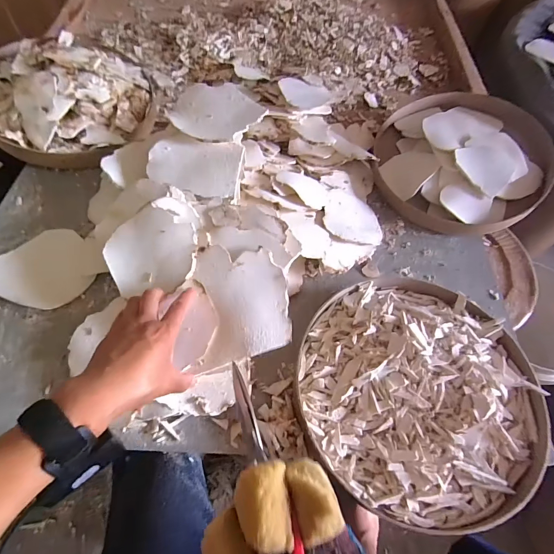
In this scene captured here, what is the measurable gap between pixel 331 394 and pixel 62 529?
2.632 ft

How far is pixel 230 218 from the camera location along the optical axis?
1.563 ft

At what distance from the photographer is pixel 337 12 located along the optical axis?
86.1 centimetres

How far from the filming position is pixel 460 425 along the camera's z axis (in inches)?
15.20

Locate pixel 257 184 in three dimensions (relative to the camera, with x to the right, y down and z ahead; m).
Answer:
(-0.031, -0.146, 0.543)

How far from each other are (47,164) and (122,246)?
0.957ft

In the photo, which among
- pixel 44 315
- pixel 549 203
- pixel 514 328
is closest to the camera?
pixel 44 315

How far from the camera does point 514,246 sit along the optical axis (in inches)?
23.50

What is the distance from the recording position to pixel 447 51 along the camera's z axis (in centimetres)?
83.3

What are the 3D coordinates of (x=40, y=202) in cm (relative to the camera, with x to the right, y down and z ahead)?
(-38.8, -12.1, 56.5)

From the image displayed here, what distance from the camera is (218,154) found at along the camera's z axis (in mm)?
531

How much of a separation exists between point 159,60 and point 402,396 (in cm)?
84.4

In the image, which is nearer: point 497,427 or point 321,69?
point 497,427

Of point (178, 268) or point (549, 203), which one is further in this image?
point (549, 203)

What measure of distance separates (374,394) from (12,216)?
1.970 ft

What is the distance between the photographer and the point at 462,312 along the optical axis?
0.47 meters

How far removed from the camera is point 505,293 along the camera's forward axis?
0.55 meters

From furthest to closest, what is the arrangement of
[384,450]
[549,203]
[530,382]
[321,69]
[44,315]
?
1. [549,203]
2. [321,69]
3. [44,315]
4. [530,382]
5. [384,450]

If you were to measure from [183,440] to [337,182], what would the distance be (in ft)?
1.57

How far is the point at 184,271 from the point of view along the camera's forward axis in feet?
1.42

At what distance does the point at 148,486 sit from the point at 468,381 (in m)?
0.45

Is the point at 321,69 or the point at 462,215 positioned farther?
the point at 321,69

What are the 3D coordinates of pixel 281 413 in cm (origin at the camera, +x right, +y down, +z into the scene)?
(0.5, 16.3, 40.0)
